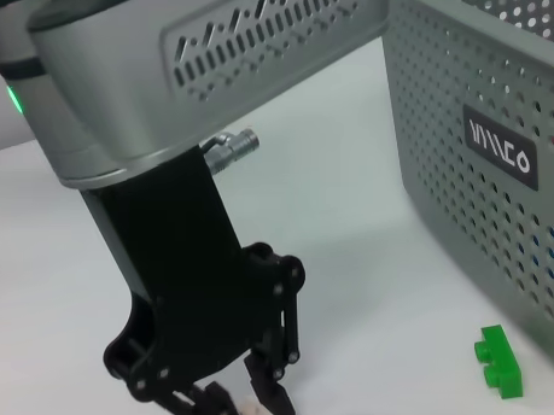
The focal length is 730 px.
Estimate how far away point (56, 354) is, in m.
0.41
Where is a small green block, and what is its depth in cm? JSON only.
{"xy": [493, 352], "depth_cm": 33.0}
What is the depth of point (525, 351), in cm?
34.4
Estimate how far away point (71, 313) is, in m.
0.44
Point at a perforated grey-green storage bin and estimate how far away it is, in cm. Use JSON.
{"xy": [512, 118], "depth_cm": 28.7}
